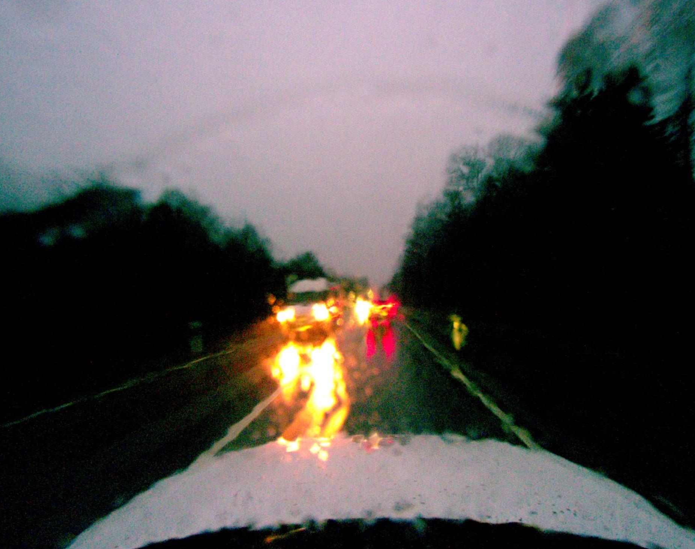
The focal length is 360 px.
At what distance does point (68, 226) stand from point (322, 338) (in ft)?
42.4

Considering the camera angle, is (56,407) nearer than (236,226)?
Yes

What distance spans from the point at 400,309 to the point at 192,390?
12580 mm

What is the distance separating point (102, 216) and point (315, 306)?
10.9 metres

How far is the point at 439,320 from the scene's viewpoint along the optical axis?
11.1m

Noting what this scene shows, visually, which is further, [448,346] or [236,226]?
[236,226]

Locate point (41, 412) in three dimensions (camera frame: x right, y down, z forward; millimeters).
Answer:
(-4738, 2132, 5924)

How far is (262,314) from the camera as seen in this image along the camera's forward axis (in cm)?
3303

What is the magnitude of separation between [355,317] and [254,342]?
7809 millimetres

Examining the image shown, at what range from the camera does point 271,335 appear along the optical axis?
17.7 metres

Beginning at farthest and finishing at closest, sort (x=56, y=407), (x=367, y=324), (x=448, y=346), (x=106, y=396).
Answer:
(x=367, y=324)
(x=448, y=346)
(x=106, y=396)
(x=56, y=407)

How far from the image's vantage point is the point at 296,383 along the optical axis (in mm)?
6993

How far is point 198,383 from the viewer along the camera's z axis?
1172cm

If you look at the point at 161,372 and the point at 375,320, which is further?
the point at 375,320

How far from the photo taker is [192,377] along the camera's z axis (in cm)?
1161

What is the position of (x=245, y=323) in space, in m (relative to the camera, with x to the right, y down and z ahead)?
(-8.69, 4.20, 31.69)

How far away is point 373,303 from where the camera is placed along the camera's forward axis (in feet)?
69.9

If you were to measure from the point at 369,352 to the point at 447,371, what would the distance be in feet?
43.9

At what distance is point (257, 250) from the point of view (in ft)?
124

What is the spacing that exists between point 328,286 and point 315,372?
437 centimetres

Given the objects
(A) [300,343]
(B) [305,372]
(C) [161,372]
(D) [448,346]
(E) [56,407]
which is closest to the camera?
(E) [56,407]

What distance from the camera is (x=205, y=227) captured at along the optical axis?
24.2 metres

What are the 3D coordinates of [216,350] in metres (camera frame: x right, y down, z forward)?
(-4.44, 2.59, 12.69)
